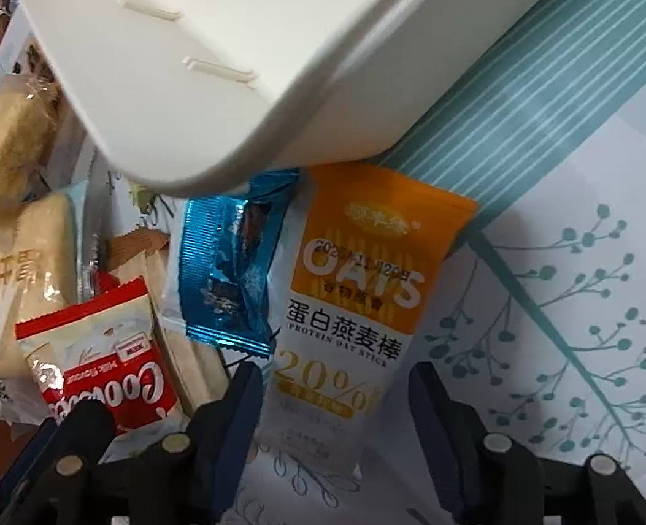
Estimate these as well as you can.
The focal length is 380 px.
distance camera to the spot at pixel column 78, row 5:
109 mm
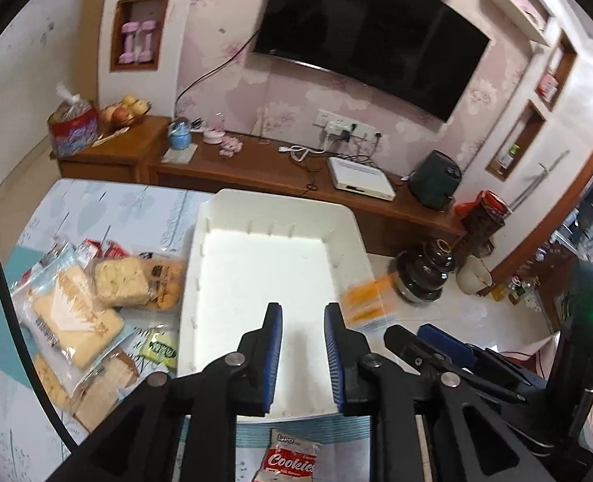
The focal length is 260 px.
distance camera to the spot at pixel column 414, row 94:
1053 mm
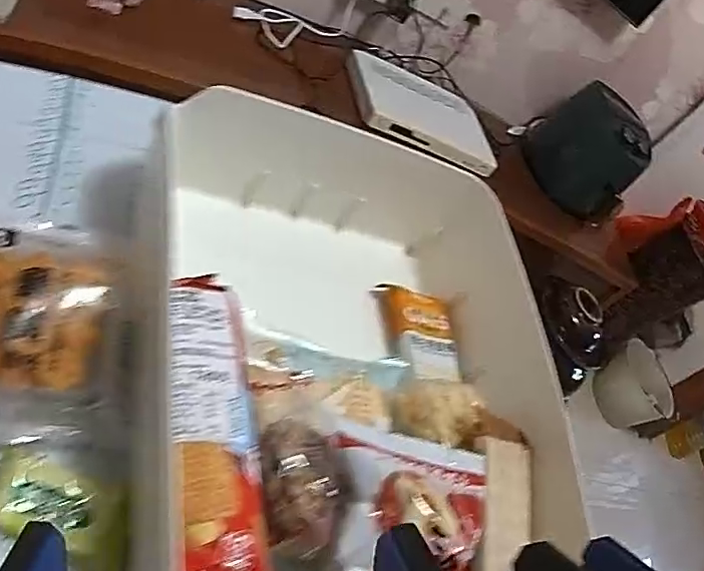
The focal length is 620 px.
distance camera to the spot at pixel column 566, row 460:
337 mm
